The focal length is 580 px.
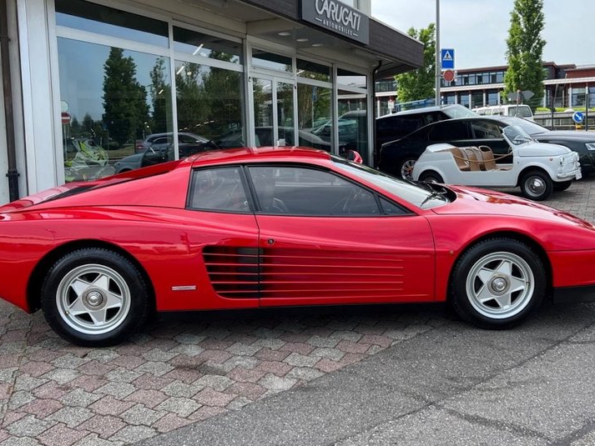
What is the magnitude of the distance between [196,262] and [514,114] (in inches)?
1083

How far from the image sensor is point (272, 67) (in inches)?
428

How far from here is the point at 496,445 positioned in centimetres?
269

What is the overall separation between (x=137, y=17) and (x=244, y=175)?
4.66 metres

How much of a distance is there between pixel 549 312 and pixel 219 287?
254cm

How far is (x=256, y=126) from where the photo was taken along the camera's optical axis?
34.4ft

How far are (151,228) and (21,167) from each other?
3557mm

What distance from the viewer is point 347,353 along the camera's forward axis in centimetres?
382

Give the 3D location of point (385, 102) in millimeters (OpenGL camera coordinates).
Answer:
(10370, 14219, -69016)

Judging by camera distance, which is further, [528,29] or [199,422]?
[528,29]

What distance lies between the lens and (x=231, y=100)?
9.86 metres

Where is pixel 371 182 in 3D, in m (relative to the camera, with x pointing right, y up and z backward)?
(0.55, 0.30, -4.29)

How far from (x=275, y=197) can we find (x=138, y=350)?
1409mm

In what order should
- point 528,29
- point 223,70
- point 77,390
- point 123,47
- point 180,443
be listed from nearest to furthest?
point 180,443, point 77,390, point 123,47, point 223,70, point 528,29

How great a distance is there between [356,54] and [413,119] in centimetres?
268

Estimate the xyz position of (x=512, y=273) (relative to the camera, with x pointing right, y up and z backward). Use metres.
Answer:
(1.51, -0.36, -4.09)

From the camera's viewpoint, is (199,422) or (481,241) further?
(481,241)

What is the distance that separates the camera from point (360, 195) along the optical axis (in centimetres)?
418

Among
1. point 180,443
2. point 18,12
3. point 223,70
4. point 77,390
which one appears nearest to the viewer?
point 180,443

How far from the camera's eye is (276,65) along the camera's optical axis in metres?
11.0

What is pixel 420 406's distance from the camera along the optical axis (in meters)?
3.09

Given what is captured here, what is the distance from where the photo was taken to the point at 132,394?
332cm

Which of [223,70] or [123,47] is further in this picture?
[223,70]
